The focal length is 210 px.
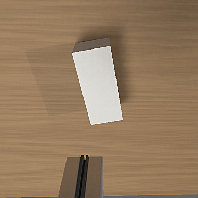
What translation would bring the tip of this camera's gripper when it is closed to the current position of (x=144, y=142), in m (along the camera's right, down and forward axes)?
(0.062, 0.020, 0.158)

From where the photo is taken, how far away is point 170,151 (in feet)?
0.847

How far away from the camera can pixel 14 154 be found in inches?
10.23

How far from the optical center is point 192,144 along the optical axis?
252 millimetres

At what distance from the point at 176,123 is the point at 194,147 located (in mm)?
49

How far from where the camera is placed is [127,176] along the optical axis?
280 mm

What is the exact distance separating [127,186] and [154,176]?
4.2 cm

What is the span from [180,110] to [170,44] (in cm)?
7.8

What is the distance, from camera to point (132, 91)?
21.6 cm

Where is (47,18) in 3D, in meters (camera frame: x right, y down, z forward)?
(-0.045, -0.070, 0.183)

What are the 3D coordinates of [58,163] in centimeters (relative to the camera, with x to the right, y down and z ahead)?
(-5.2, 8.3, 26.8)

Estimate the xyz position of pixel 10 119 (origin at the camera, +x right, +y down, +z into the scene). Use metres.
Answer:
(-0.098, 0.023, 0.234)

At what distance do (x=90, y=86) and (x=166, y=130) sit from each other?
4.65 inches

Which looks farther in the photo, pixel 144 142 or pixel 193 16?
pixel 144 142

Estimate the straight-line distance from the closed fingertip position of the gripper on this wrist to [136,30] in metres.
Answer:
0.140

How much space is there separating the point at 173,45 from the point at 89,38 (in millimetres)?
80

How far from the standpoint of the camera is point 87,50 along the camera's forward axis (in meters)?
0.165

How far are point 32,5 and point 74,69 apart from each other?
0.065 meters

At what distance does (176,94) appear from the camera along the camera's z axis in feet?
0.715

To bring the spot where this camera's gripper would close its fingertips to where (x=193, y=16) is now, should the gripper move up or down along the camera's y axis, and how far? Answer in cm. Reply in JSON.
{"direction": "up", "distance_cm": 10.7}

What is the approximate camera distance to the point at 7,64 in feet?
0.667

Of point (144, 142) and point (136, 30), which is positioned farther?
point (144, 142)

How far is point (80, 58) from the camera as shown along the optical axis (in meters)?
0.168
